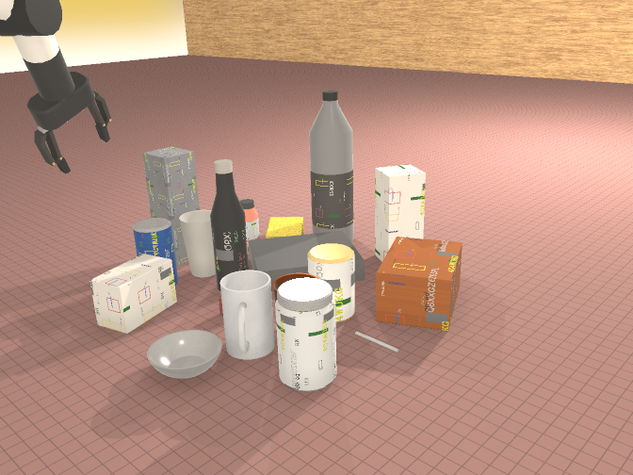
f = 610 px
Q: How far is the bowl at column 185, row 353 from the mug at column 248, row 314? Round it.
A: 0.12m
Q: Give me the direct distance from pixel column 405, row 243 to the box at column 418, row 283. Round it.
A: 0.14m
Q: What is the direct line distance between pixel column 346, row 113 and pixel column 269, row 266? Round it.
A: 1.76m
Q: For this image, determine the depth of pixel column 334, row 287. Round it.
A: 0.94m
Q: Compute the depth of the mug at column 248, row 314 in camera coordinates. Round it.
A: 0.85m
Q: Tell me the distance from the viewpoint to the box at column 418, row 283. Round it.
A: 0.92m
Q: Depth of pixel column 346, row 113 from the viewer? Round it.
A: 2.72m
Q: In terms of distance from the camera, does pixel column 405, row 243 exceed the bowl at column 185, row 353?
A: yes
